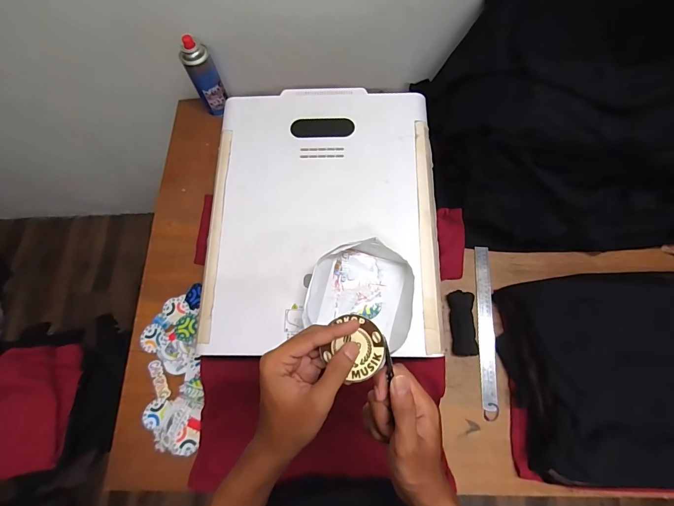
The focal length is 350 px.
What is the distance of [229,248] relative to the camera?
0.609 m

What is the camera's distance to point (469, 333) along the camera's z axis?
2.291 ft

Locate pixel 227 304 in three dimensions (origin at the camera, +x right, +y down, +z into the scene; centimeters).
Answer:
(-18.3, 8.6, 58.1)

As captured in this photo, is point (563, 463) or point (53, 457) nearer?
point (563, 463)

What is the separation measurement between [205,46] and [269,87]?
0.522 ft

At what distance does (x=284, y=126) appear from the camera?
2.243 ft

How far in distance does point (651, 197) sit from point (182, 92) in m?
1.822

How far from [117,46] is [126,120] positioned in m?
0.301

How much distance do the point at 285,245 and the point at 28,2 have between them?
124.7cm

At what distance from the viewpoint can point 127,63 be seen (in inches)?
57.39

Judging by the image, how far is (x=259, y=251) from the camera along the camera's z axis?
1.980 feet

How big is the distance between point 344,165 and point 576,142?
1.256ft

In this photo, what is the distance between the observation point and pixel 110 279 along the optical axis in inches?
64.97

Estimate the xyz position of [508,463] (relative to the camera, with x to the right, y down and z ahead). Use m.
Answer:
(0.314, 0.385, 0.635)

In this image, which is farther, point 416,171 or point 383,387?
point 416,171

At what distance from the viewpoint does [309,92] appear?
0.709 metres

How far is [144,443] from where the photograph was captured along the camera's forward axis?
2.233 ft

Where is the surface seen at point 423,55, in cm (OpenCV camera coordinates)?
(20.1, -45.6, 80.3)

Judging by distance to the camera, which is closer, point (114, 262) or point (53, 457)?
point (53, 457)

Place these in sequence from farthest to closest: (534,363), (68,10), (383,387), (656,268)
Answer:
(68,10) → (656,268) → (534,363) → (383,387)

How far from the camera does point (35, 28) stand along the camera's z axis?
1.131 meters

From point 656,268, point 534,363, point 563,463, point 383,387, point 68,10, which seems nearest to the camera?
point 383,387

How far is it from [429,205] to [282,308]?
316mm
